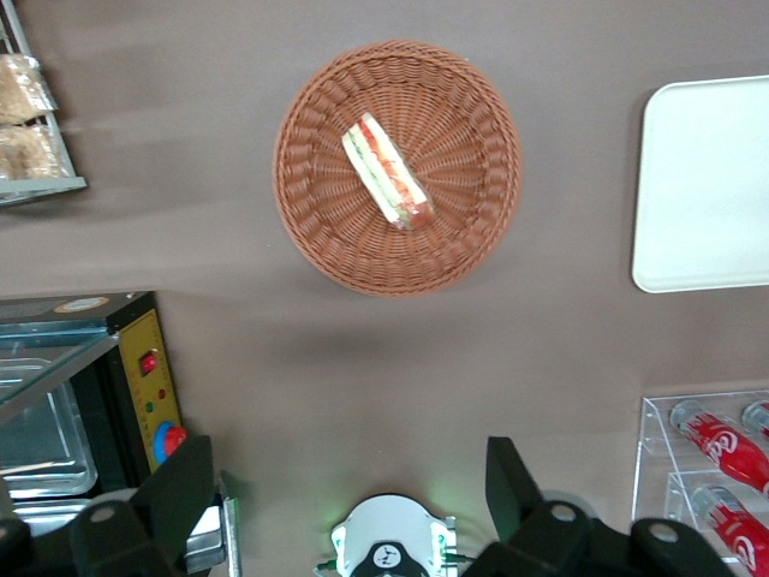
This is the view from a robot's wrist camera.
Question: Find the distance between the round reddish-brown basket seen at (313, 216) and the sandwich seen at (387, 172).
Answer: Around 0.124 meters

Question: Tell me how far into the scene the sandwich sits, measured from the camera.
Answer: Around 0.521 meters

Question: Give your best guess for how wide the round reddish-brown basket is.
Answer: Around 0.292 meters

